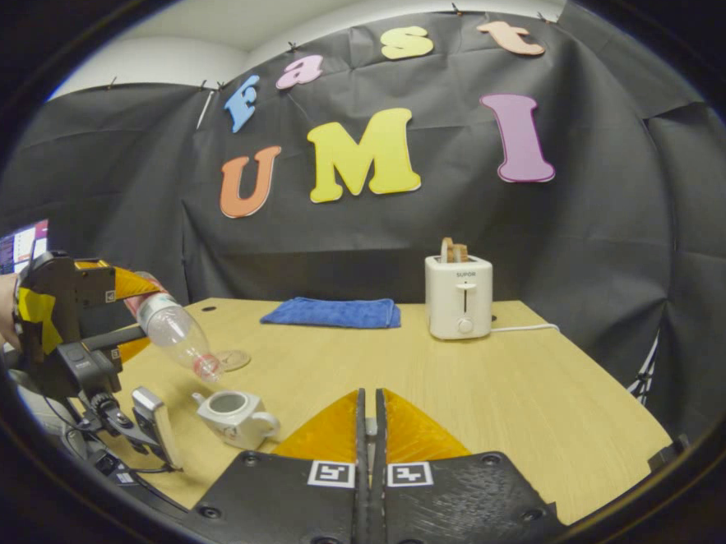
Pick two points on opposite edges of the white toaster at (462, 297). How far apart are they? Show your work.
Real size ≈ 12.9 cm
Edges: (425, 297), (492, 297)
Size in pixels = 492 - 425 = 67 px
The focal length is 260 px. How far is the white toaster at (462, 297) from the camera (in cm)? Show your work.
Depth = focal length × real size / size in pixels = 260 × 12.9 / 67 = 50.1 cm
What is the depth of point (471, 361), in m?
0.393
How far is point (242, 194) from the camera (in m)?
0.907
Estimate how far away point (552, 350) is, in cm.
37.5
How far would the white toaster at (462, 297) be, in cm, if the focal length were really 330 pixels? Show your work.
Depth = focal length × real size / size in pixels = 330 × 12.9 / 67 = 63.5 cm
